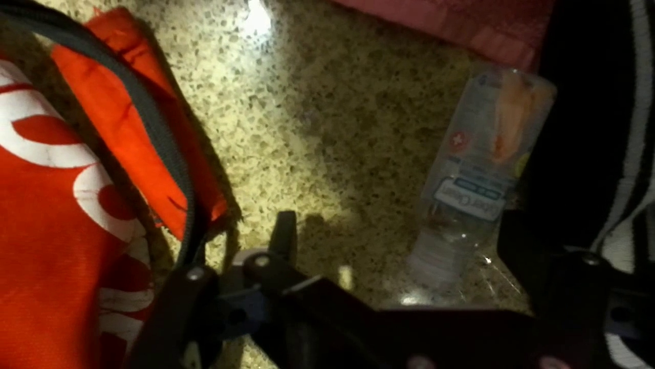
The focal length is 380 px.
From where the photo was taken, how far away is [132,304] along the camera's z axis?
190mm

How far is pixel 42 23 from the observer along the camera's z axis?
14.2 cm

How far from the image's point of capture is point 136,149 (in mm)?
171

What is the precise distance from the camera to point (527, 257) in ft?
0.454

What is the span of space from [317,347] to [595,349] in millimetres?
63

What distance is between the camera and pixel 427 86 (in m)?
0.178

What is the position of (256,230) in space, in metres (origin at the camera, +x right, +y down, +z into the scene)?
(-0.038, 0.024, 0.196)

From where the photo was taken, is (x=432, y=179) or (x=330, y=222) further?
(x=330, y=222)

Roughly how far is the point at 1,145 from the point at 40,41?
64 millimetres

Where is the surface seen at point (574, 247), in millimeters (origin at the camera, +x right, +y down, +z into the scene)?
(104, 26, 160)

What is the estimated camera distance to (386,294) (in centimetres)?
20.0

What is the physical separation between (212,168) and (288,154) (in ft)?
0.129

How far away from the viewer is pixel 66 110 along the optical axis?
0.186 meters

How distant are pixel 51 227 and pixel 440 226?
0.522 feet

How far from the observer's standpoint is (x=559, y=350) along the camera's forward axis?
2.86 inches

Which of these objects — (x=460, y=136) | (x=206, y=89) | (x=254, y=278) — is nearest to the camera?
(x=254, y=278)

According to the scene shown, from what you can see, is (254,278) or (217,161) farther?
(217,161)

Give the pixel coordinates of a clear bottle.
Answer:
[474, 176]
